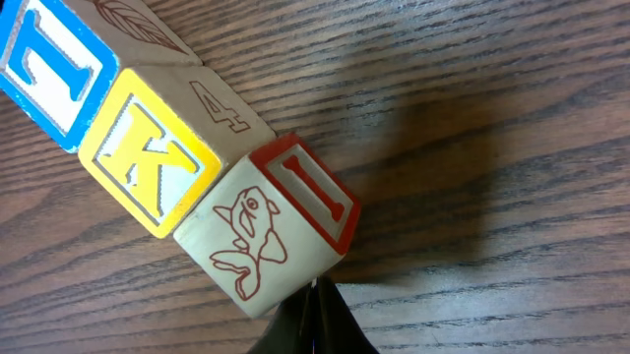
1. Is the gap between the camera and the point at (413,297) smaller than 6in?
Yep.
2. Is the gap between the camera and the point at (143,313) smaller than 10in?
Yep.
3. Is the gap between the camera and the point at (296,130) smaller than 2in?
Nope.
4. Is the gap between the camera and the point at (606,324) smaller than 5in?
Yep.
5. Is the gap between the camera and the point at (395,110) smaller than 5in?
Yep.
6. Is the gap between the camera and the point at (138,304) smaller than 3in?
Nope.
